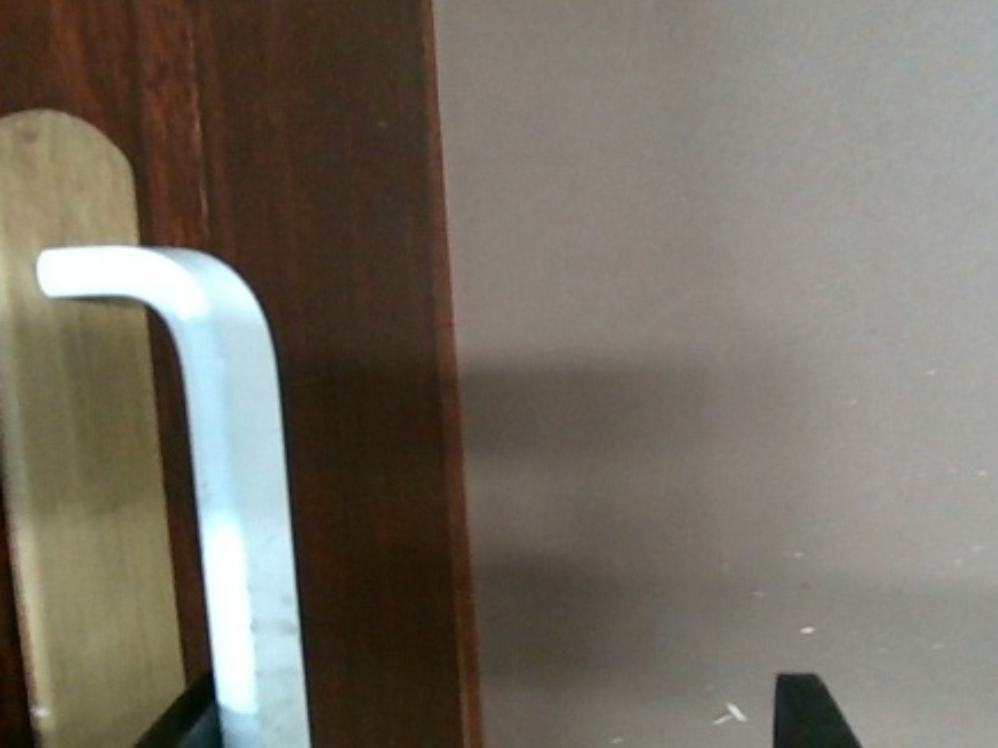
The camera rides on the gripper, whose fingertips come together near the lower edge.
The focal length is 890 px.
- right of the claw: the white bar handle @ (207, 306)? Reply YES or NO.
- NO
